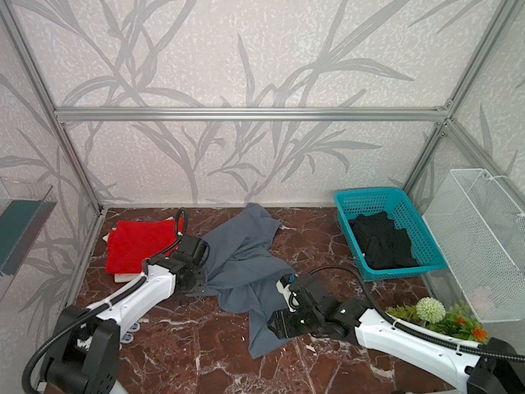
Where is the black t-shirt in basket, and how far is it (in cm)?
(370, 236), 107.4 cm
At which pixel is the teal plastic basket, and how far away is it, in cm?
(387, 236), 110.8 cm
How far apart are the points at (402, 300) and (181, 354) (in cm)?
69.0
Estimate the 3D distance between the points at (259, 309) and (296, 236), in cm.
35.1
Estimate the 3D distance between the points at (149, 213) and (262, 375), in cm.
72.1
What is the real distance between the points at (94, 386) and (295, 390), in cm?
54.6
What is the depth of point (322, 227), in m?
1.187
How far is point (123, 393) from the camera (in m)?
0.593
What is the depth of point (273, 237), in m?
1.124
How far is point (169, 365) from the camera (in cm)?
85.5
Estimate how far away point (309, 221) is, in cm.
120.4
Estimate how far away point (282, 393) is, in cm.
80.9
